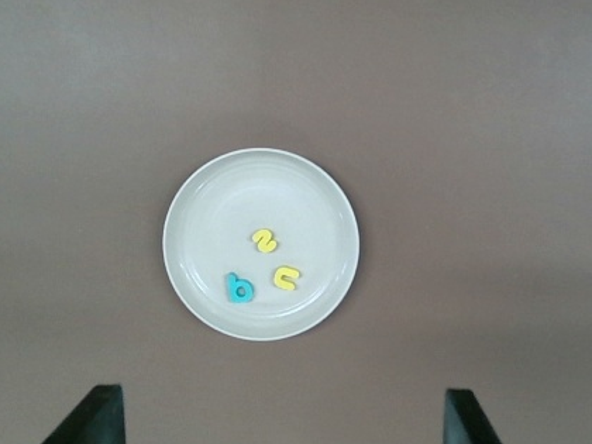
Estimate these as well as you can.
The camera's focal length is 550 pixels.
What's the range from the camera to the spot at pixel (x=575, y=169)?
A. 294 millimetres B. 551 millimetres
B

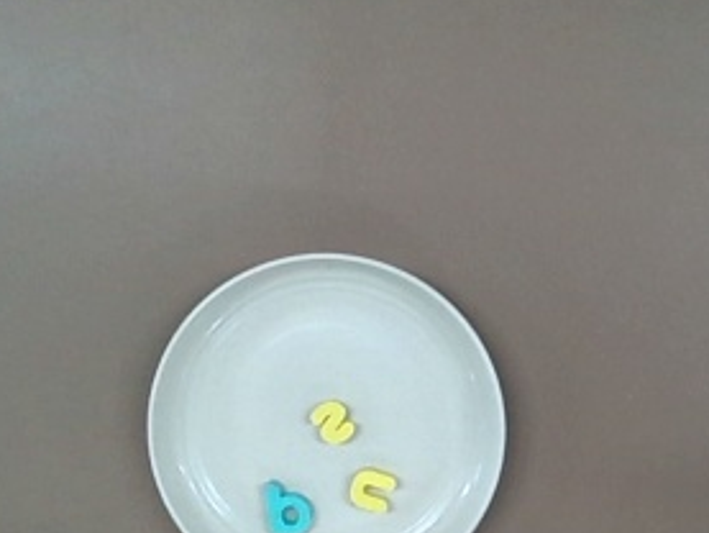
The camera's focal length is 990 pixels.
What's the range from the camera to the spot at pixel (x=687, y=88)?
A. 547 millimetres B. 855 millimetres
A

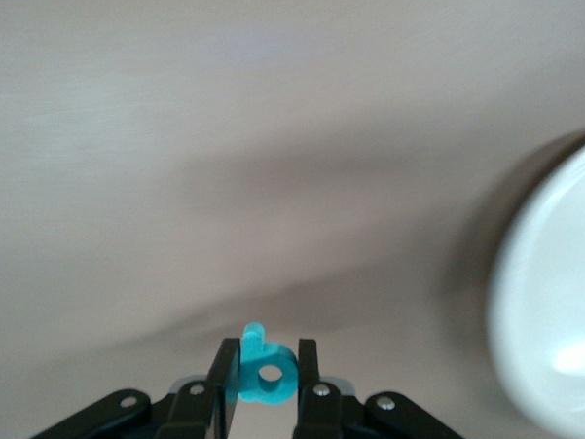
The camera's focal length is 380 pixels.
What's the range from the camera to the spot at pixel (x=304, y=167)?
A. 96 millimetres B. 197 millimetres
B

